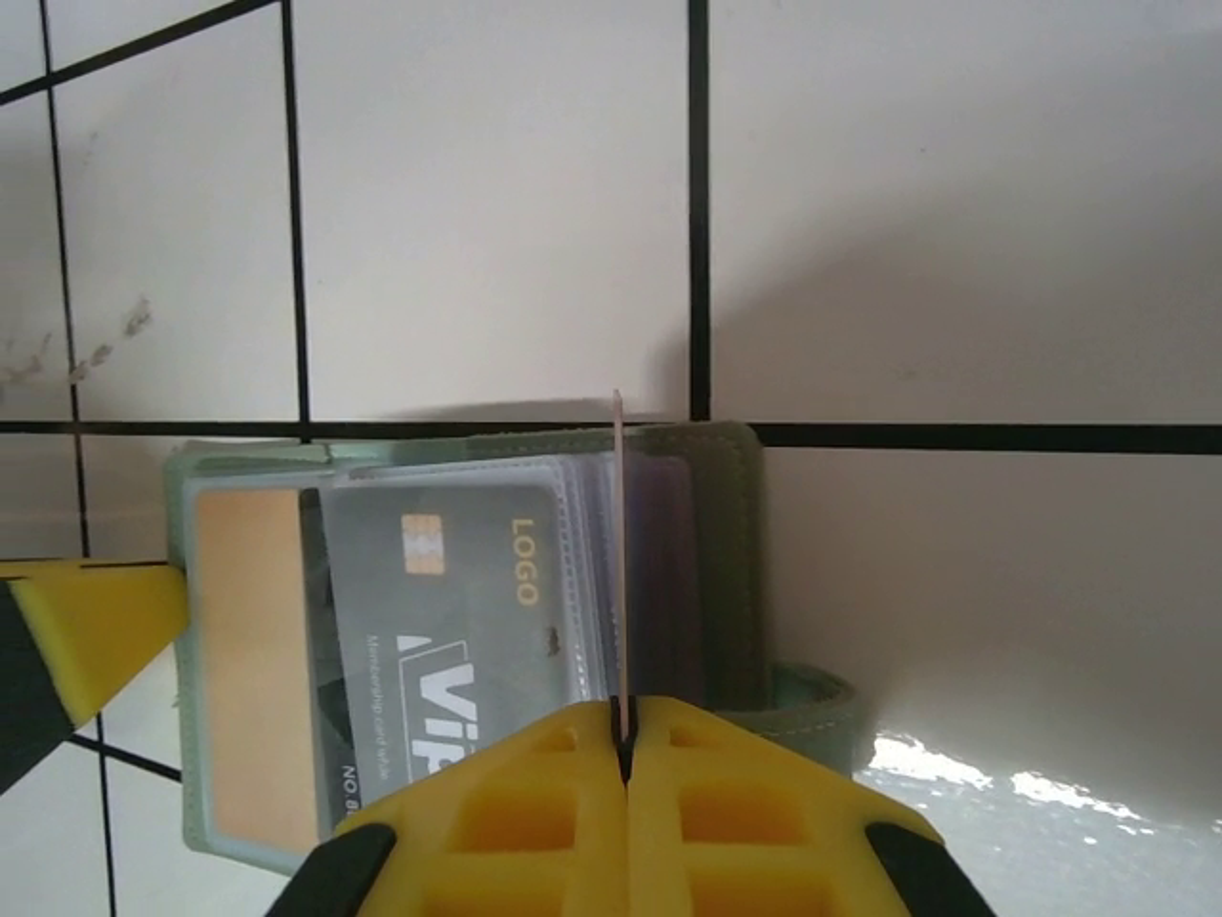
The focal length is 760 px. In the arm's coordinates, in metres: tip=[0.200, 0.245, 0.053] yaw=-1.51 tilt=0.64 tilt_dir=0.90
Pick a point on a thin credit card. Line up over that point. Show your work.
Thin credit card: at (443, 568)
Going straight down, the gripper lands at: (736, 658)
Offset right in the image ≈ -0.051 m
Offset up in the image ≈ 0.013 m
Image right, in the arm's axes = (cos(yaw), sin(yaw)) = (cos(-1.51), sin(-1.51)) = (0.061, -0.998)
Image up, in the arm's axes = (-sin(yaw), cos(yaw)) = (0.998, 0.061)
Move = offset right * image right + offset up * image up = -0.051 * (0.061, -0.998) + 0.013 * (0.998, 0.061) = (0.010, 0.052) m
Goal = tip + move = (0.200, 0.245) + (0.010, 0.052) = (0.210, 0.297) m
Distance to move = sqrt(0.010^2 + 0.052^2) = 0.053 m
Lined up already (within 0.02 m)? 0.053 >= 0.02, so no
